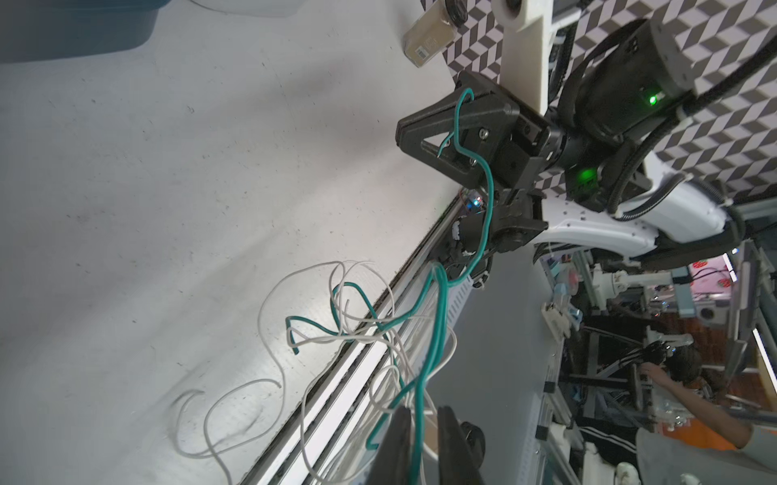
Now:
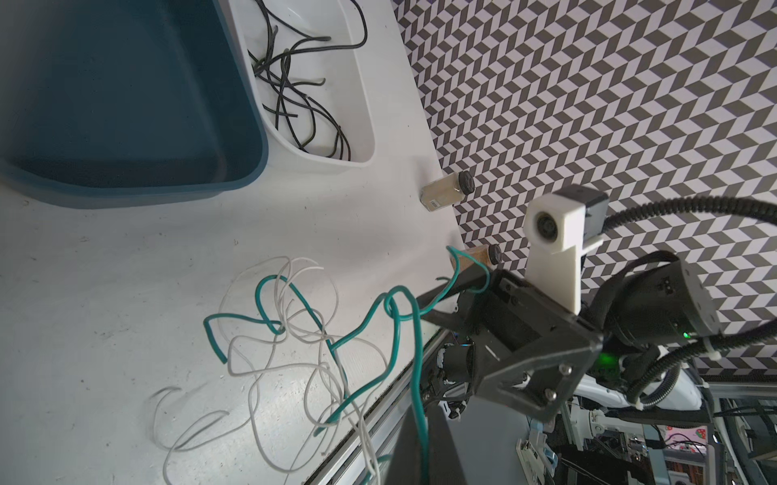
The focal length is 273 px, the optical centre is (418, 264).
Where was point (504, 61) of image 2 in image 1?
out of view
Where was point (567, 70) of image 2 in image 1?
out of view
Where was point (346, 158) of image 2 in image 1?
out of view
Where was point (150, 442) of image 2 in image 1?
[159, 324]
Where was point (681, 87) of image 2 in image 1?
out of view
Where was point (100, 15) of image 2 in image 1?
out of view
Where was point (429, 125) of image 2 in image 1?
out of view
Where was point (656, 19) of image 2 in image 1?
out of view
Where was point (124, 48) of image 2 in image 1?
out of view
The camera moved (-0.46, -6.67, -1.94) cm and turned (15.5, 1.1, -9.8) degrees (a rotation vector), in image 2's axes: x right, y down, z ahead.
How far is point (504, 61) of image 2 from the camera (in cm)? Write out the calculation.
Same point in image 1: out of view, so can't triangulate
Depth ≈ 57.9 cm
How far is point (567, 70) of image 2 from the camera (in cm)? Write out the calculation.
Same point in image 1: out of view, so can't triangulate
Depth ≈ 53.1 cm
